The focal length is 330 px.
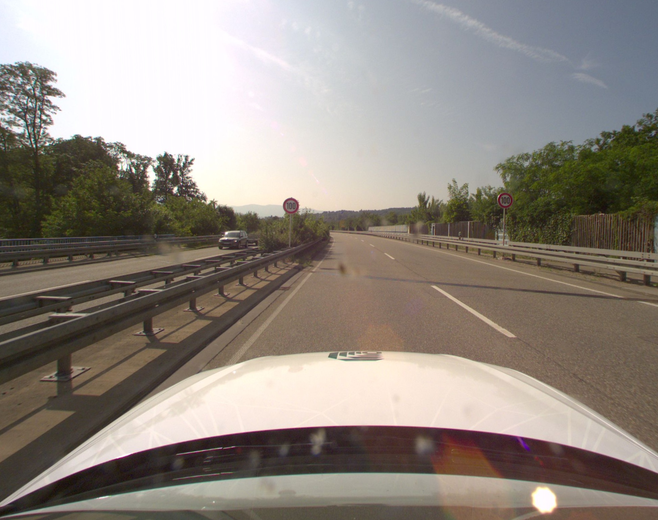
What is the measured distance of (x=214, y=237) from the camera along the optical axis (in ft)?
115

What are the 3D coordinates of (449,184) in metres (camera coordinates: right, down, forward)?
(11.78, -7.20, 30.37)

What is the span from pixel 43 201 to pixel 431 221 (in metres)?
56.1

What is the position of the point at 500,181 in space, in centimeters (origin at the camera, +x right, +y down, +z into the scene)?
(1222, -550, 2205)

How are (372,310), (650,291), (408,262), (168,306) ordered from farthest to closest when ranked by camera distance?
(408,262)
(650,291)
(372,310)
(168,306)

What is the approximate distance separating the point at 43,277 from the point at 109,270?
226 cm

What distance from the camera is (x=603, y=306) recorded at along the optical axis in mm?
6149

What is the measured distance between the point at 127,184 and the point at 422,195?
133 feet

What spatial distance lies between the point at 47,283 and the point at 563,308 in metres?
14.8

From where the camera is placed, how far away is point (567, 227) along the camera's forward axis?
14.4 m

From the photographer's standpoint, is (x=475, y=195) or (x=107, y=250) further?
(x=475, y=195)

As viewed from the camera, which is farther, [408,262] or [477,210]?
[477,210]

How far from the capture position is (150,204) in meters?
26.7

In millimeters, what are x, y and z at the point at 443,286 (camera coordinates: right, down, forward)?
(3109, 689, 8739)

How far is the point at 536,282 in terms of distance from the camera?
9.01 meters

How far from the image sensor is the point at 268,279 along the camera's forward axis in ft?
32.9

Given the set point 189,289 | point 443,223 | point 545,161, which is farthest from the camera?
point 443,223

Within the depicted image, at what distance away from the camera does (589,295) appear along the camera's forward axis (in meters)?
7.18

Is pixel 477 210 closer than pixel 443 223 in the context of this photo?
Yes

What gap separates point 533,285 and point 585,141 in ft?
43.8

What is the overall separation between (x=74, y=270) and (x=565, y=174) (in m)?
22.8

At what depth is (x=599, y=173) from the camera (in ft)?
47.2

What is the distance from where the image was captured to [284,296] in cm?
789
